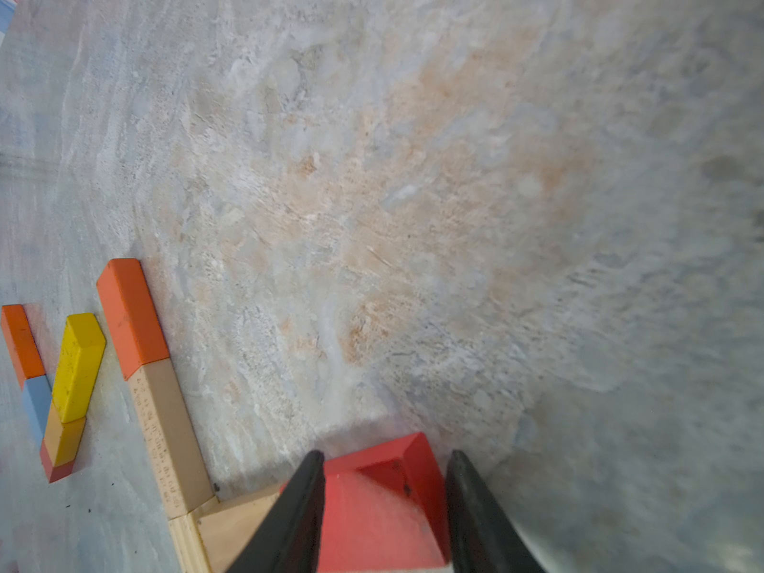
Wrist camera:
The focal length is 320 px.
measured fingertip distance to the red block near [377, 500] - 0.01 m.
